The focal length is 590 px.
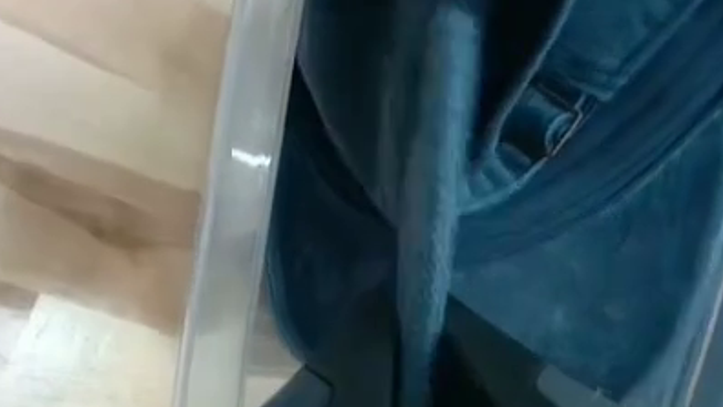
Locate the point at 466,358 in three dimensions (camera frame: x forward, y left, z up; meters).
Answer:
(0.079, -0.014, -0.021)

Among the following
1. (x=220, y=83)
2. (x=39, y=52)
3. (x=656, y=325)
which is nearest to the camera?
(x=39, y=52)

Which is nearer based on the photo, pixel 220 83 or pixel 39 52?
pixel 39 52

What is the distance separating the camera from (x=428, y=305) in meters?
0.093

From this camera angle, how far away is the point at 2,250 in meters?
0.223

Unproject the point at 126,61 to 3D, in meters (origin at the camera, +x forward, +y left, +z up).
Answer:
(0.239, 0.094, 0.057)

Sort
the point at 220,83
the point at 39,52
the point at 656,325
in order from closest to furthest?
the point at 39,52 < the point at 220,83 < the point at 656,325

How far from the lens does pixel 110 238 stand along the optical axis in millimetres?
238

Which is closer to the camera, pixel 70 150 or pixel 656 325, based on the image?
pixel 70 150

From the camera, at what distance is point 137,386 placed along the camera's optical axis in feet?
0.810

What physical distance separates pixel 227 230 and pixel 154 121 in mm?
54

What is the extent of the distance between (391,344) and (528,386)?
20mm

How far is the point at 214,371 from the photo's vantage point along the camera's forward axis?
25.7cm

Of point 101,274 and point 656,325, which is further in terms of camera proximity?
point 656,325

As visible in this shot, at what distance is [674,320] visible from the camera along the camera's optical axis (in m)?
0.292

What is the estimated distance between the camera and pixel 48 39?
227 mm

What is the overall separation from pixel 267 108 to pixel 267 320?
9.3 centimetres

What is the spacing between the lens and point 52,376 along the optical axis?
0.232 m

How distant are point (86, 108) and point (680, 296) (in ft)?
0.938

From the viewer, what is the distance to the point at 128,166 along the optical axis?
240mm

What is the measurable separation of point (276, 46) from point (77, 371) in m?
0.157

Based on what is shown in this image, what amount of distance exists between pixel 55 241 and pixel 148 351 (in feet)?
0.192

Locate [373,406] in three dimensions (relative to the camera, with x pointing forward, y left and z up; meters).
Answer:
(0.064, -0.001, -0.022)
